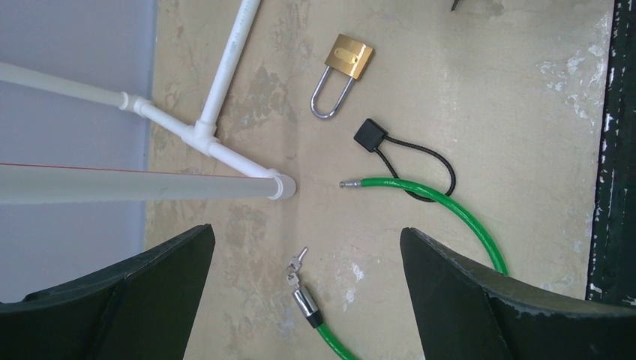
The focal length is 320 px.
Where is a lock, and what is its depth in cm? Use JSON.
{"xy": [349, 55], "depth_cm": 42.9}
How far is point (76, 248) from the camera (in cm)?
56.6
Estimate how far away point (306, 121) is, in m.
0.477
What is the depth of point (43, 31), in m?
0.494
